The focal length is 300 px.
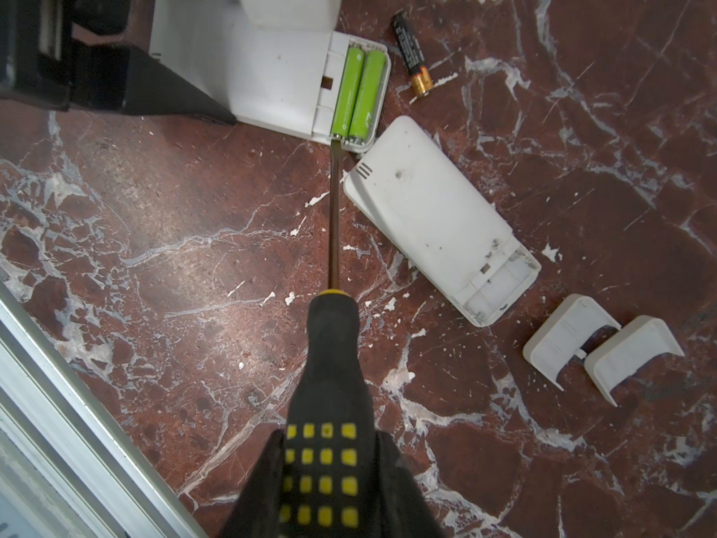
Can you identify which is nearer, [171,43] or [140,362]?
[171,43]

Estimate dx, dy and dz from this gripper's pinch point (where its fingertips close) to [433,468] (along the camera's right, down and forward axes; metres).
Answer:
(0.066, 0.088, 0.140)

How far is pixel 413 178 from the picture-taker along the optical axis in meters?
0.180

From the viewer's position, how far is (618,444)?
0.823ft

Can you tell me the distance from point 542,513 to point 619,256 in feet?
0.628

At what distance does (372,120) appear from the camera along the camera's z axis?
0.177m

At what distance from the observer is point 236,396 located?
0.664ft

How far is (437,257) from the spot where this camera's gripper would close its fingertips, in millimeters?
127

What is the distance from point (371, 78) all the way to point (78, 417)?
279 mm

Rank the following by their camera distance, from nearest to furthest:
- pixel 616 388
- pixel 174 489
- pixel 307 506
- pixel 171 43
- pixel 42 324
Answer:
pixel 307 506 < pixel 171 43 < pixel 42 324 < pixel 174 489 < pixel 616 388

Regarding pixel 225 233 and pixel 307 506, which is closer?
pixel 307 506

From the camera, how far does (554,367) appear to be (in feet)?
0.748

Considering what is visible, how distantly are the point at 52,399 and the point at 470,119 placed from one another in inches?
12.80

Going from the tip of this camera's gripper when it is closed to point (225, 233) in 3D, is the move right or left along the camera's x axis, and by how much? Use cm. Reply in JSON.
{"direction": "left", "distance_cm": 7.3}

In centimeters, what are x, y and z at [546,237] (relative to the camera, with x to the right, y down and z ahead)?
(12.3, -2.0, 21.7)

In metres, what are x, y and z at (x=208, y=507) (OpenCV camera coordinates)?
(-0.112, 0.166, 0.213)

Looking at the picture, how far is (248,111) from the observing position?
161mm

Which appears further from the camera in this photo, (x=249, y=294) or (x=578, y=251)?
(x=578, y=251)

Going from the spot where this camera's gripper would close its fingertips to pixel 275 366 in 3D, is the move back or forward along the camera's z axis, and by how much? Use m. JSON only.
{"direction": "forward", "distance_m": 0.110}

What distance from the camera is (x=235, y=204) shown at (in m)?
0.183

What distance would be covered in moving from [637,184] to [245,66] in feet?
0.829

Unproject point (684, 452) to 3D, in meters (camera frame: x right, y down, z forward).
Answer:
(0.246, 0.131, 0.260)

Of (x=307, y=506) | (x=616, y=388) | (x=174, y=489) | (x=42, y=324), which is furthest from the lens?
(x=616, y=388)

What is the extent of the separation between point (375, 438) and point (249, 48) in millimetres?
179

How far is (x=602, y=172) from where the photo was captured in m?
0.214

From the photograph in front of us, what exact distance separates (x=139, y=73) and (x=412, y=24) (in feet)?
0.501

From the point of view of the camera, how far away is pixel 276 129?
6.84 inches
